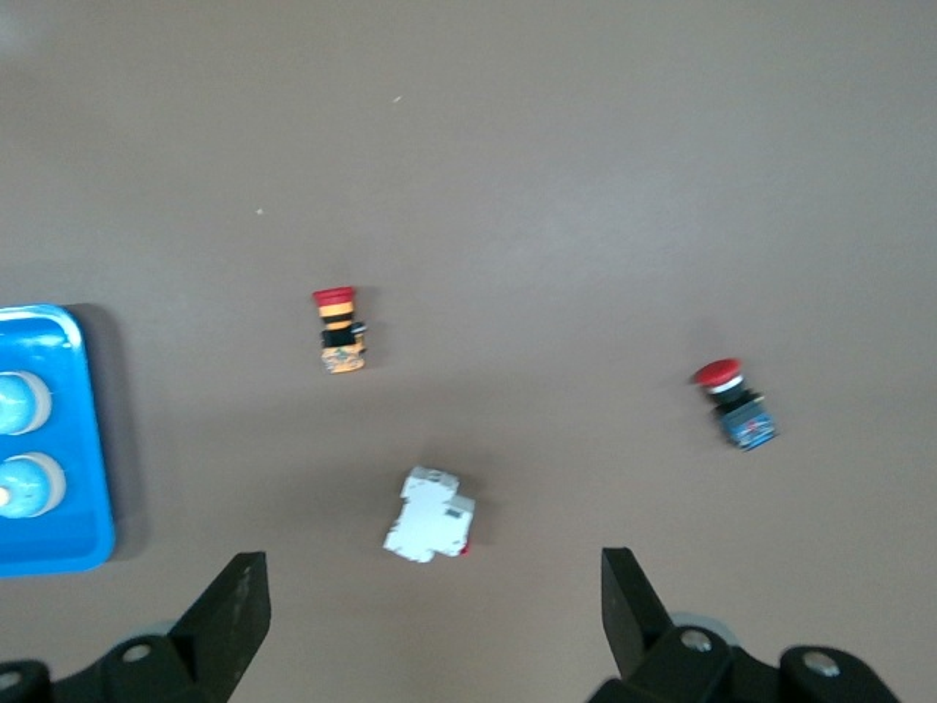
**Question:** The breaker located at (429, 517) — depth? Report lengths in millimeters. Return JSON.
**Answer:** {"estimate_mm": 519}

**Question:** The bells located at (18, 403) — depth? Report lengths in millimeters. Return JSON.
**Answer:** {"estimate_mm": 541}

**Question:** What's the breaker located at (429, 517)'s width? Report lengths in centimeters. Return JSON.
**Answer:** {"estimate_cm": 6.6}

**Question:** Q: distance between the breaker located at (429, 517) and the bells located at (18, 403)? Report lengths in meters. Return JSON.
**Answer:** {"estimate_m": 0.412}

